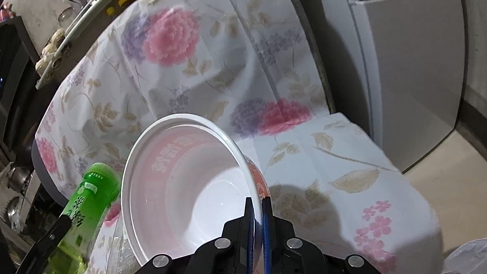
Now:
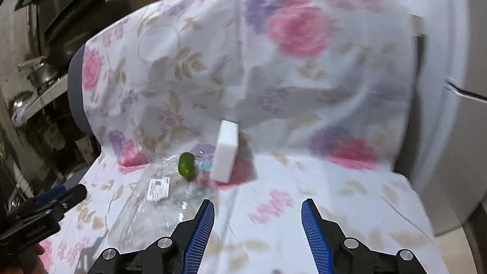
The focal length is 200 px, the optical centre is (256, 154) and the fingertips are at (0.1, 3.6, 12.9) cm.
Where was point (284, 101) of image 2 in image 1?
[188, 105]
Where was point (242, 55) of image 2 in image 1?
[137, 87]
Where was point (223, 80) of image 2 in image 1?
[135, 115]
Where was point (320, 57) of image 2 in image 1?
[197, 51]
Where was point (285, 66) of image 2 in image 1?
[173, 76]
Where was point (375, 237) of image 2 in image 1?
[314, 194]
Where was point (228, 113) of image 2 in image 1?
[152, 138]
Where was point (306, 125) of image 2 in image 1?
[221, 114]
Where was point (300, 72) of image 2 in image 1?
[187, 74]
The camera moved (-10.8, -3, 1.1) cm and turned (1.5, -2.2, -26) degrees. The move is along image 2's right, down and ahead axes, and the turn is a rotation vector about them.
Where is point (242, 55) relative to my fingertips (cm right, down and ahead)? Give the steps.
Same point in image 1: (137, 87)
Lens distortion: too large to triangulate
Depth ≈ 30.4 cm
Right of the camera ≈ -2.4 cm
Down from the camera ≈ -16.6 cm
Offset = (right, down, depth) - fingertips = (-2.4, -16.6, 30.4) - (0.1, 3.6, 12.9) = (-2.5, -20.2, 17.5) cm
Would closing now pinch that exact spot? no
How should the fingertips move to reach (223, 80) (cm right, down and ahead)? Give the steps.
Same point in image 1: (135, 115)
Lens distortion: too large to triangulate
Depth ≈ 32.6 cm
Right of the camera ≈ -5.8 cm
Down from the camera ≈ -12.8 cm
Offset = (right, down, depth) - fingertips = (-5.8, -12.8, 32.6) - (0.1, 3.6, 12.9) = (-5.9, -16.4, 19.7) cm
Would closing now pinch that exact spot? no
